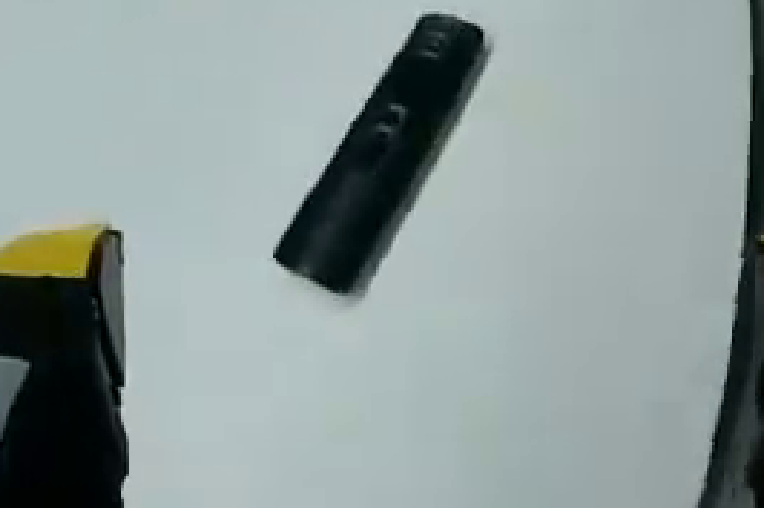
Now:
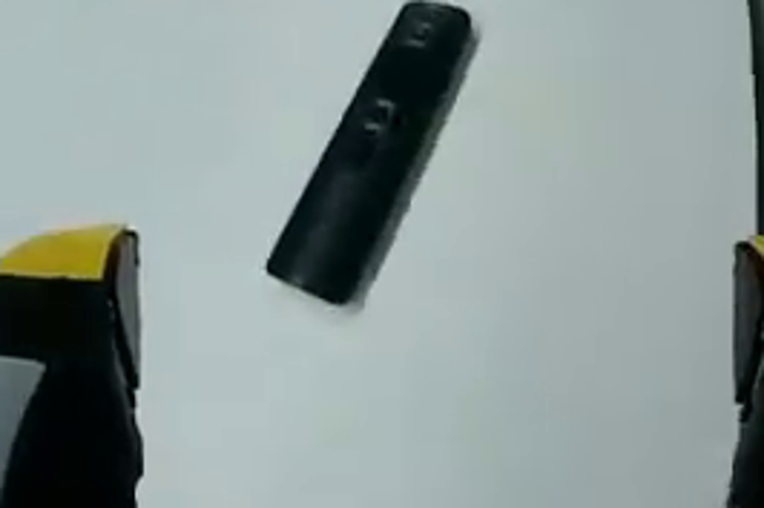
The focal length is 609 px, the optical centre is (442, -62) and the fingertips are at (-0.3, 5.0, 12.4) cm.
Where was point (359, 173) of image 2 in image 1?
[368, 173]
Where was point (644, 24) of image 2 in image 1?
[649, 44]
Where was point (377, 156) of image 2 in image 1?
[387, 157]
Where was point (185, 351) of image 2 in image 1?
[186, 339]
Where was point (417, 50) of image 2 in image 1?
[431, 60]
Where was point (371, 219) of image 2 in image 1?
[378, 215]
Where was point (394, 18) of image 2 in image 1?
[411, 30]
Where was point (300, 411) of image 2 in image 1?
[295, 396]
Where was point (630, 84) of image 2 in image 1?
[632, 101]
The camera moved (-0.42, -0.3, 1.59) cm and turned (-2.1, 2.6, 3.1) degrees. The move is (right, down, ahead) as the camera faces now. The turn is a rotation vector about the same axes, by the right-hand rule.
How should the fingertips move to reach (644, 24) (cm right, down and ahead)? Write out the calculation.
Match in image 1: (649, 44)
Lens distortion: too large to triangulate
Depth ≈ 29.2 cm
Right of the camera ≈ 10.2 cm
Down from the camera ≈ 4.3 cm
Offset = (right, down, depth) - fingertips = (10.2, 4.3, 29.2) - (-0.3, 5.0, 12.4) = (10.5, -0.7, 16.8) cm
Between the fingers? no
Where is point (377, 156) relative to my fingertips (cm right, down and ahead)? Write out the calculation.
Match in image 1: (387, 157)
Lens distortion: small
Corrected for the turn = (387, 157) rotated by (2.1, -2.6, -3.1) degrees = (371, 136)
Shift in y = 136 - 156 = -20 px
Pixels from centre = 136 - (-62) = 198 px
Depth = (focal length · move down - pixels from centre · move ahead) / shift = (609 · (-0.3) - 198 · 1.59) / (-20) = (-182.7 - 314.82) / (-20) = -497.52 / (-20) = 24.9 cm
Right of the camera ≈ -2.8 cm
Down from the camera ≈ 9.4 cm
Offset = (right, down, depth) - fingertips = (-2.8, 9.4, 24.9) - (-0.3, 5.0, 12.4) = (-2.5, 4.4, 12.5) cm
Between the fingers? no
